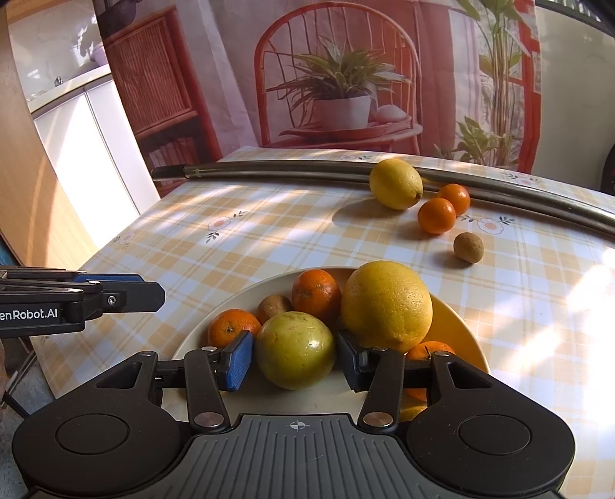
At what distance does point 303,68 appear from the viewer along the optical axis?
0.55m

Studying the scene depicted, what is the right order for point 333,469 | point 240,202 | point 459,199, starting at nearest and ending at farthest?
point 333,469 → point 459,199 → point 240,202

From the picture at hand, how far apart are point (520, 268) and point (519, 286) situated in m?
0.03

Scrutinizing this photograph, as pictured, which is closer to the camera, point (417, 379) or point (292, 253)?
point (417, 379)

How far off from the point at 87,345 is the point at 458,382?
0.32 m

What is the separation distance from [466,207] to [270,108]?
52.8cm

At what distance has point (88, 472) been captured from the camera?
3.3cm

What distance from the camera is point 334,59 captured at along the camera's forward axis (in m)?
0.53

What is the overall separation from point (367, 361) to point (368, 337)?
5.6cm

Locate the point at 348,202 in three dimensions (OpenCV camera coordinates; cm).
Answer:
(6.6, -7.9, 33.7)

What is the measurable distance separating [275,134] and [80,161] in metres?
0.85

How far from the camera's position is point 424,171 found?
30.9 cm

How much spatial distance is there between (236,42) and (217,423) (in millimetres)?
704

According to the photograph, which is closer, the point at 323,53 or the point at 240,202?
the point at 240,202

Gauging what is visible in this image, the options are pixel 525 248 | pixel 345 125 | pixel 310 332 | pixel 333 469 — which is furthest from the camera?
pixel 345 125

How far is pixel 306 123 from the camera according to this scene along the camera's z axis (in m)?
0.64

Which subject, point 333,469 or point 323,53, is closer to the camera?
point 333,469

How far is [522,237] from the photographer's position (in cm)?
23.1

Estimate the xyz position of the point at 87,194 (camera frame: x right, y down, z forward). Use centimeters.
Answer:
(-85.6, -30.8, 93.7)

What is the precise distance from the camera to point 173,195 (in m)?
0.48

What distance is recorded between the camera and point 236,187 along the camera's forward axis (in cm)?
43.6

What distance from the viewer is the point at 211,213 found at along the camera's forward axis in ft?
1.27

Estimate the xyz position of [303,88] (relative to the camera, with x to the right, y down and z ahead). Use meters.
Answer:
(0.023, -0.422, 0.578)
